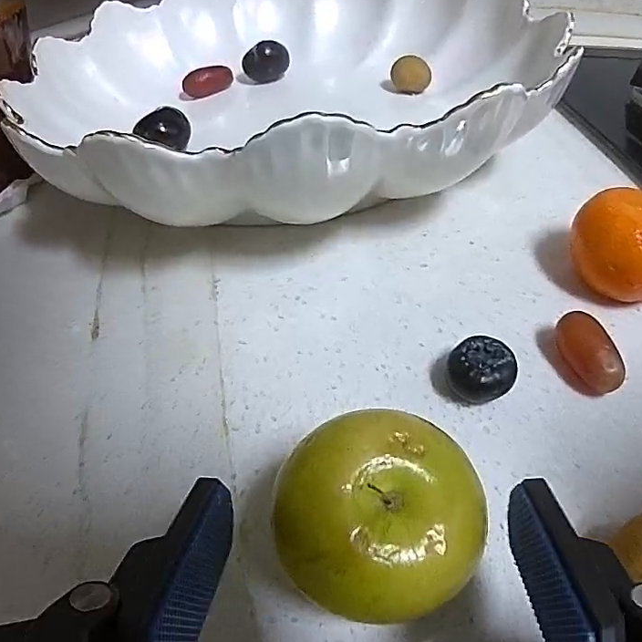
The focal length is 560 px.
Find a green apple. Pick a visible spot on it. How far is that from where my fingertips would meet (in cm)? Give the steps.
Where the fingertips would meet: pixel (368, 489), depth ~ 13.1 cm
Green apple: pixel (381, 528), depth ~ 10.3 cm
Forward = object depth - fingertip depth = 10.3 - 13.1 = -2.8 cm
Right of the fingertips ~ 0.3 cm
Down from the fingertips ~ 0.1 cm
Total distance = sqrt(forward**2 + right**2 + down**2) = sqrt((-2.8)**2 + 0.3**2 + 0.1**2) = 2.8 cm
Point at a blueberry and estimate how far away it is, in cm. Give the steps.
Pixel: (481, 370)
Edge pixels: (446, 381), (514, 356)
Size in the image = sqrt((514 - 446)**2 + (381 - 356)**2) = 72 px
True size ~ 2.3 cm
Depth = focal length * true size / size in the image = 560 * 2.3 / 72 = 17.9 cm
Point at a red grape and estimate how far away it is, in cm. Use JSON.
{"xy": [588, 352], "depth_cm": 16.9}
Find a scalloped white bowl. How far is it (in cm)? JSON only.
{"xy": [285, 181], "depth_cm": 17.0}
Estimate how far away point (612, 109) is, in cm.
30.7
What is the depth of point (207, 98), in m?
0.307
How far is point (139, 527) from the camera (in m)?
0.145
